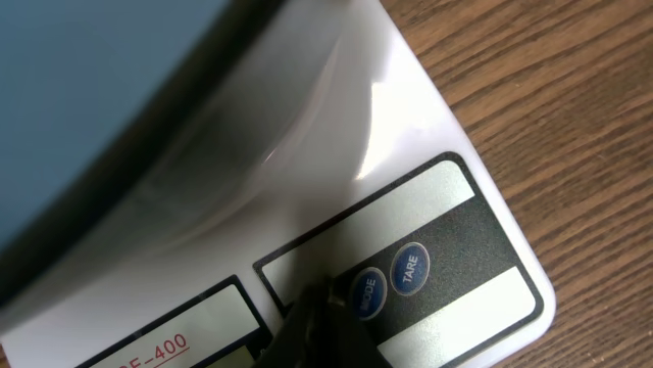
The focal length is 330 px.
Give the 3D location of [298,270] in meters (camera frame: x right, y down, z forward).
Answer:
(-0.008, 0.025, 0.097)

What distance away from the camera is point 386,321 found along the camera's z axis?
0.319 ft

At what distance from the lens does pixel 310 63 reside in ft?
0.326

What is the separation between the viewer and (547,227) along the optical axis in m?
0.113

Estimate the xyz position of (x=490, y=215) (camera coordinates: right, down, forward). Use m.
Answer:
(0.047, 0.009, 0.096)

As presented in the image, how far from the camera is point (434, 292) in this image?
0.097 meters

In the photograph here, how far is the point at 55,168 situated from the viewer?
4.01 inches

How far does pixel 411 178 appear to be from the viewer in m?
0.097

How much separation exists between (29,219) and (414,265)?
4.64 inches

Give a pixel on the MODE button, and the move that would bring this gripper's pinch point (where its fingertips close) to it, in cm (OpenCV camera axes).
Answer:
(366, 292), offset (1.2, -0.2, 0.2)

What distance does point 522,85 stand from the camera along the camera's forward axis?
11.8 centimetres

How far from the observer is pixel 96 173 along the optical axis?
10.4 cm

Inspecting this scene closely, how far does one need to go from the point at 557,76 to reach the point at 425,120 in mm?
61

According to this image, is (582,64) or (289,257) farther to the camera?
(582,64)

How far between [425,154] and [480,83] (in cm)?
4.5

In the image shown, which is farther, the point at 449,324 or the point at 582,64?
the point at 582,64

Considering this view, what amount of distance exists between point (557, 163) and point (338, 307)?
3.69 inches

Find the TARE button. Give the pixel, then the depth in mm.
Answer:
[410,268], 97 mm
